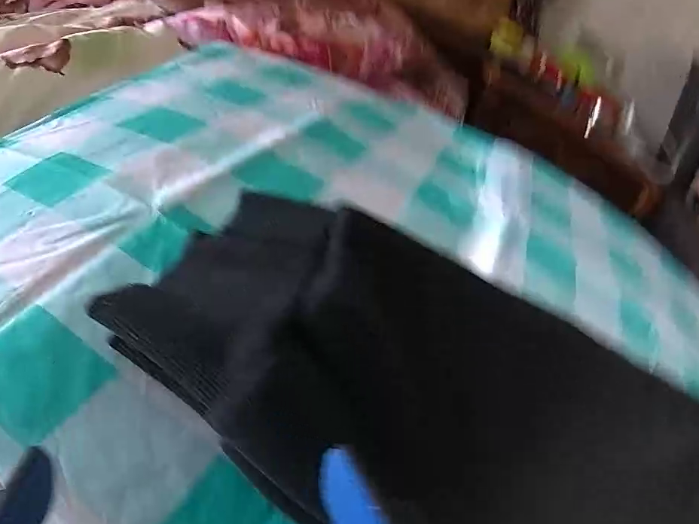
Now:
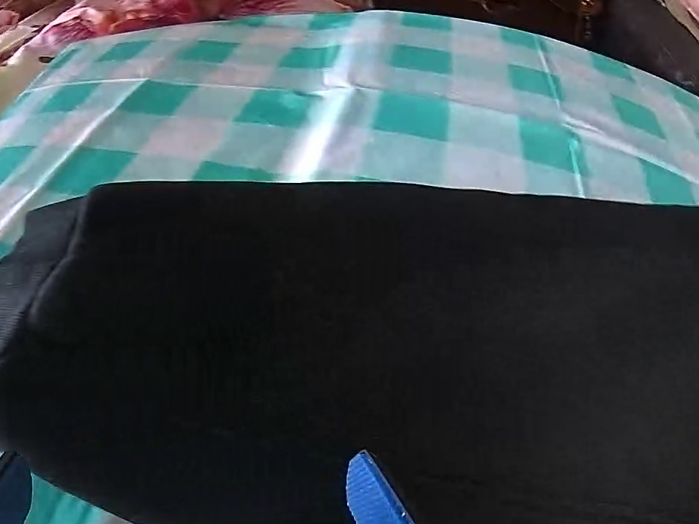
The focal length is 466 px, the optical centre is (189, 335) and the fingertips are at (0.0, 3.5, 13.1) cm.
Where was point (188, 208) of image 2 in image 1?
[422, 265]
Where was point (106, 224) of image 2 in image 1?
[362, 246]
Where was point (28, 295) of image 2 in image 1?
[291, 284]
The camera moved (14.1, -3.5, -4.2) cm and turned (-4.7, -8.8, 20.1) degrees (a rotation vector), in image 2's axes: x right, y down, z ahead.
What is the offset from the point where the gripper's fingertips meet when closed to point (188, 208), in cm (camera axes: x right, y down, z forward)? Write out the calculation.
In image 1: (422, 265)
Lens distortion: too large to triangulate
Depth by eye ~ 24.2 cm
Right of the camera ~ 0.0 cm
Down from the camera ~ -6.8 cm
Offset = (right, down, depth) - fingertips = (0.0, -6.8, 24.2) - (0.0, 3.5, 13.1) = (0.0, -10.3, 11.1) cm
Between the fingers? no
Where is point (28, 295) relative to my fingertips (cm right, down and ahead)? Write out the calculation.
In image 1: (291, 284)
Lens distortion: small
Corrected for the turn = (291, 284) rotated by (4.7, 8.8, -20.1) degrees = (337, 195)
Disparity in x = 337 - 28 = 309 px
Pixels from centre = 337 - 189 = 148 px
Depth = (focal length * move right - pixels from centre * move ahead) / disparity = (466 * 14.1 - 148 * (-4.2)) / 309 = (6570.6 - (-621.6)) / 309 = 7192.2 / 309 = 23.3 cm
Right of the camera ~ -8.4 cm
Down from the camera ~ -2.1 cm
Offset = (right, down, depth) - fingertips = (-8.4, -2.1, 23.3) - (0.0, 3.5, 13.1) = (-8.4, -5.6, 10.2) cm
Between the fingers? no
